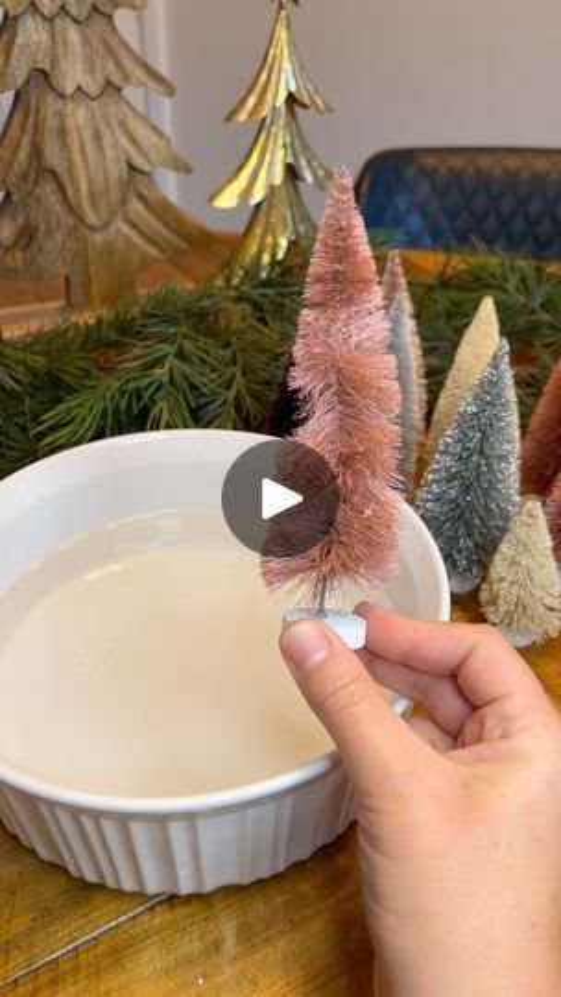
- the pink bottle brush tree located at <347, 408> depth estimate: 0.502 m.
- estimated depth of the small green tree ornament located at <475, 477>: 0.682 m.
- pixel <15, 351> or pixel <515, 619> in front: Pixel <515, 619>.
